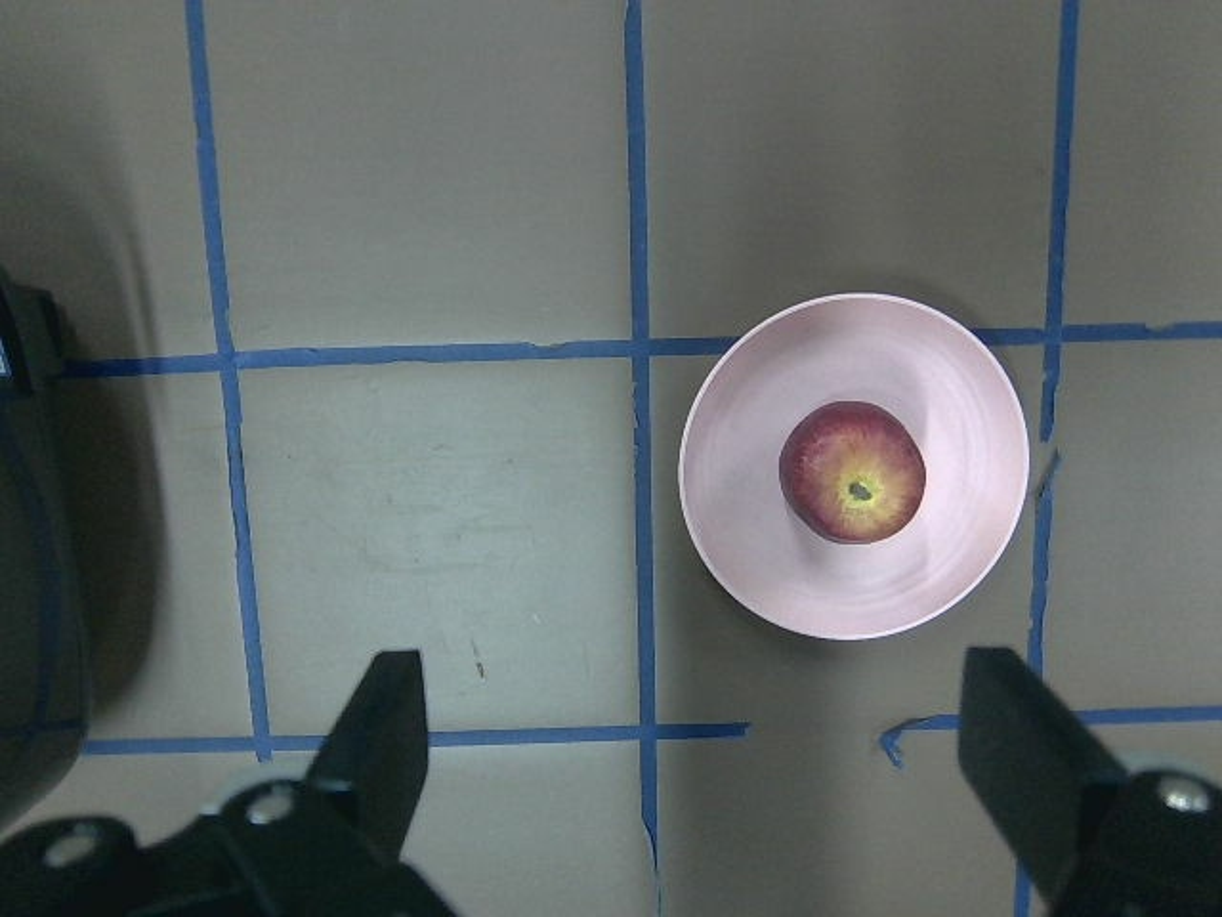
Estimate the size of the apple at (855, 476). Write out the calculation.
Real size ≈ 7.5 cm
Opposite edges: (800, 421), (904, 525)
Size in pixels = √((904 − 800)² + (525 − 421)²) = 147 px
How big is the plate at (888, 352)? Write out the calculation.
Real size ≈ 19.5 cm
Opposite edges: (680, 467), (1028, 467)
Size in pixels = 1028 − 680 = 348 px
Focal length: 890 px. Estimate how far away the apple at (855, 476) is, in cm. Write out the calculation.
Depth = focal length × real size ÷ size in pixels = 890 × 7.5 ÷ 147 = 45.4 cm
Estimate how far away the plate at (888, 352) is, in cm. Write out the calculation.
Depth = focal length × real size ÷ size in pixels = 890 × 19.5 ÷ 348 = 49.9 cm
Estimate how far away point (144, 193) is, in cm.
49.4
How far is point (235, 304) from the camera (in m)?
0.505
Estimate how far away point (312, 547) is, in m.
0.529
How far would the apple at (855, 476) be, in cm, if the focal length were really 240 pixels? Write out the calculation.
Depth = focal length × real size ÷ size in pixels = 240 × 7.5 ÷ 147 = 12.2 cm
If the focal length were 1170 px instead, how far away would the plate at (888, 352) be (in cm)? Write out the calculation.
Depth = focal length × real size ÷ size in pixels = 1170 × 19.5 ÷ 348 = 65.6 cm
